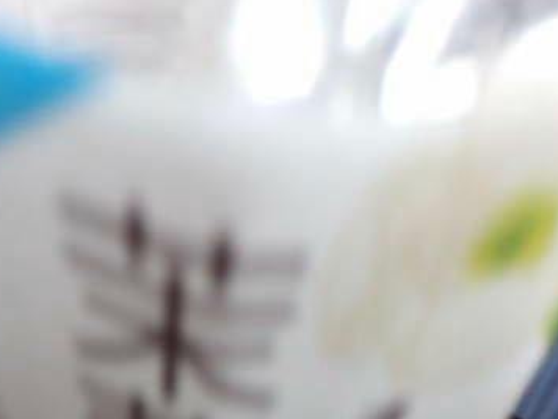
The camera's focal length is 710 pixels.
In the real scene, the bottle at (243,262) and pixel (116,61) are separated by 62 millimeters, point to point.
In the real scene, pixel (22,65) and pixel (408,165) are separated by 63 millimeters, point to point.
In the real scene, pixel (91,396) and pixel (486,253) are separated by 68 millimeters, point to point.
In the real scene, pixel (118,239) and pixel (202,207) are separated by 13 millimeters, point to point.
